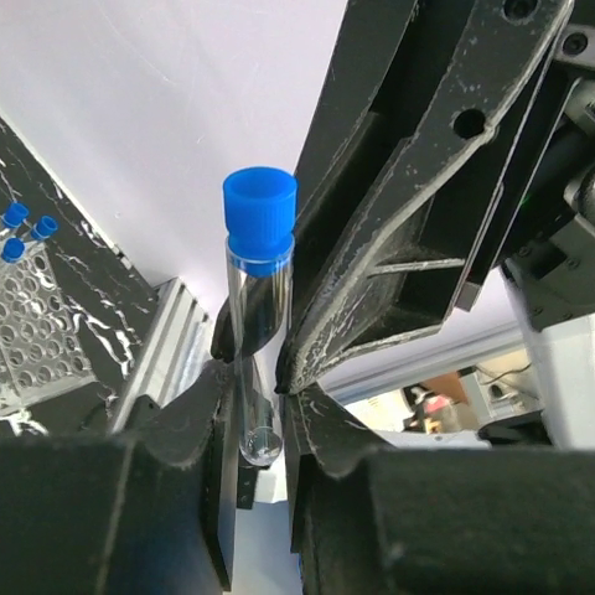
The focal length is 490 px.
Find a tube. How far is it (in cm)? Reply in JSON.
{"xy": [259, 192], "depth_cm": 7.8}
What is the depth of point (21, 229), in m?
0.46
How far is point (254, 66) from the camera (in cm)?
52.1
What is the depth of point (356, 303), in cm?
12.2
